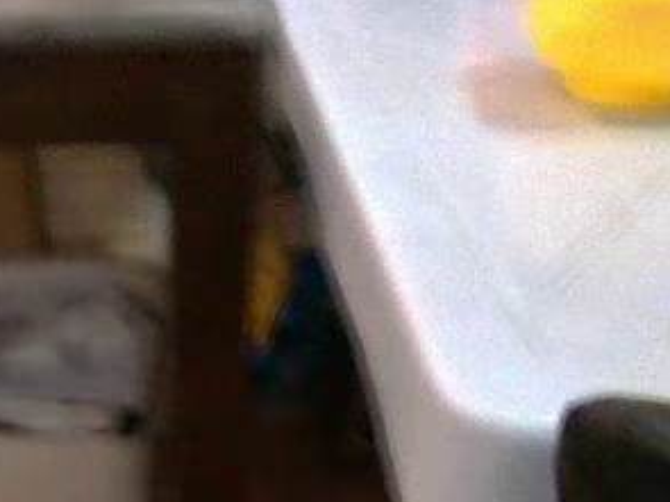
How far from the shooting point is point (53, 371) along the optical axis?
965 millimetres

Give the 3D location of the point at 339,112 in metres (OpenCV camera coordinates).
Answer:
(0.001, -0.061, 0.425)

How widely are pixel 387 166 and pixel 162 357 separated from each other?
757mm

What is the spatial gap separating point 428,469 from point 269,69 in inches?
16.11

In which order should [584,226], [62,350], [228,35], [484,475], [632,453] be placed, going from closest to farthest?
[632,453] → [484,475] → [584,226] → [228,35] → [62,350]

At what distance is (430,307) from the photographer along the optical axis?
0.890 ft

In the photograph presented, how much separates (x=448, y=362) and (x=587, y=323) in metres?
0.05

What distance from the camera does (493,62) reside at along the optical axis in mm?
500

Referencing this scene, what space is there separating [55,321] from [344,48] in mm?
640

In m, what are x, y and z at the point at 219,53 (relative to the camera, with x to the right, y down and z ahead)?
(-0.073, -0.123, 0.592)

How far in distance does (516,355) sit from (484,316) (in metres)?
0.02

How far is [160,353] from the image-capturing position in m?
1.07

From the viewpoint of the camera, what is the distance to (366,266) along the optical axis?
316 mm

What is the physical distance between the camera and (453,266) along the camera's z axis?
295 mm

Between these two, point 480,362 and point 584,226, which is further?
point 584,226

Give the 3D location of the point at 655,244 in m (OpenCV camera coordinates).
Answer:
(0.102, -0.001, 0.319)

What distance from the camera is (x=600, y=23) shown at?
0.39m

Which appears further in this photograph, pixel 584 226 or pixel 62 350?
pixel 62 350

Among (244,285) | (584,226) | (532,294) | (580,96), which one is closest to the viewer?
(532,294)

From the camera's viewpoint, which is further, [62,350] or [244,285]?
[62,350]

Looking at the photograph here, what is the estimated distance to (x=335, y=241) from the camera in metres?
0.37

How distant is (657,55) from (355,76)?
0.457 ft

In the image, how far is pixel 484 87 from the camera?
0.46m
